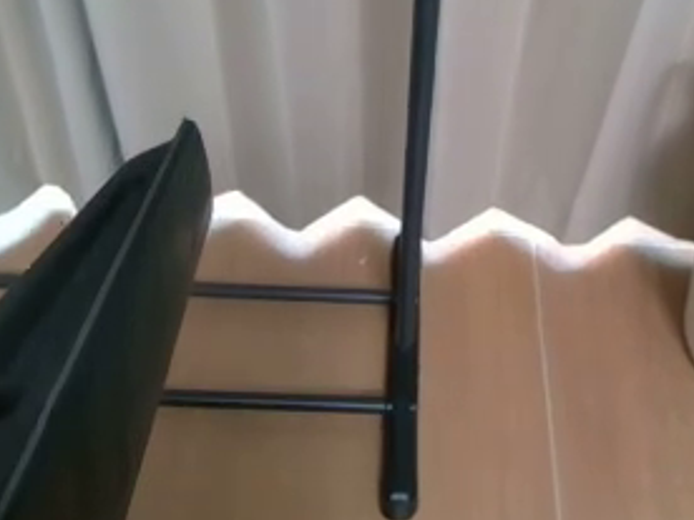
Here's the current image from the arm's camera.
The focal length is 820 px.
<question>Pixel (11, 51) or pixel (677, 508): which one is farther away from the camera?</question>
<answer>pixel (11, 51)</answer>
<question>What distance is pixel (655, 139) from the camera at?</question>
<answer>101.2 cm</answer>
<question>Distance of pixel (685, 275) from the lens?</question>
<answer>109.9 cm</answer>
